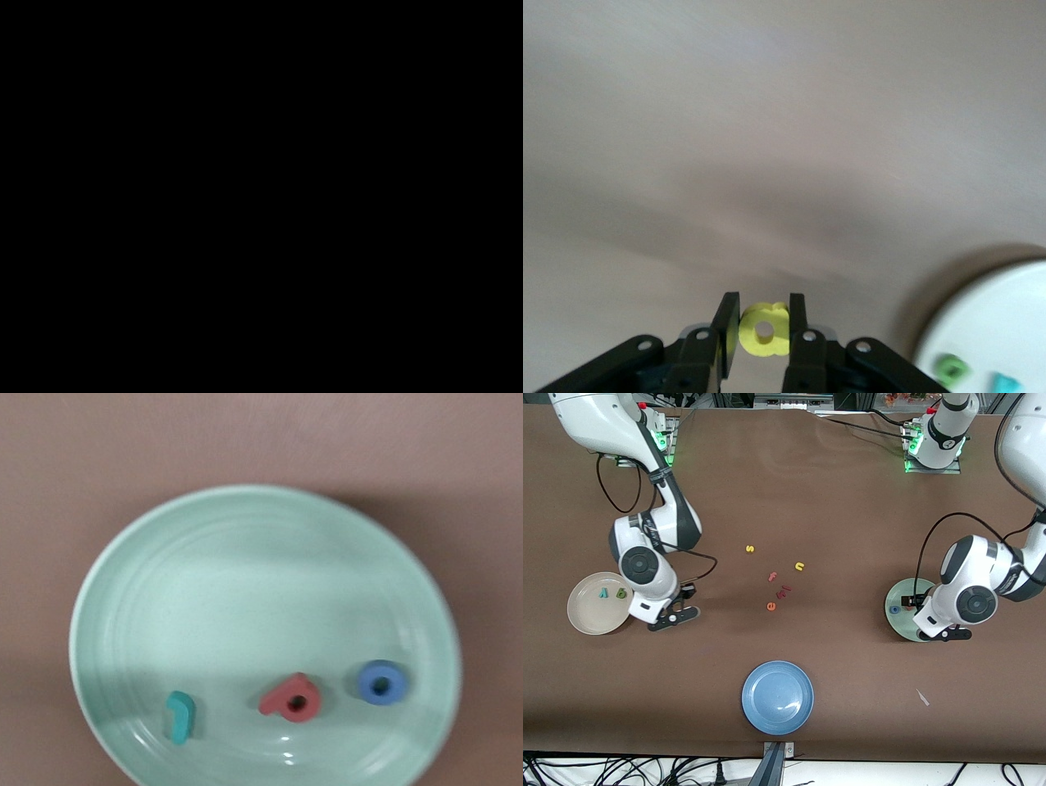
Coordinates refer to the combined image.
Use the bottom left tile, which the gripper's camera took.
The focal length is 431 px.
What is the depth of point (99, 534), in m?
0.22
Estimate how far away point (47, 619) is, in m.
0.24
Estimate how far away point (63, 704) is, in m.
0.27
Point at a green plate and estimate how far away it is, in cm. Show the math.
Position in the image: (247, 559)
Edge pixels: (70, 622), (459, 697)
Apparent size = sqrt((459 - 70)^2 + (697 - 622)^2) = 396 px
Real size: about 19.3 cm
Depth = focal length * real size / apparent size = 431 * 19.3 / 396 = 21.0 cm
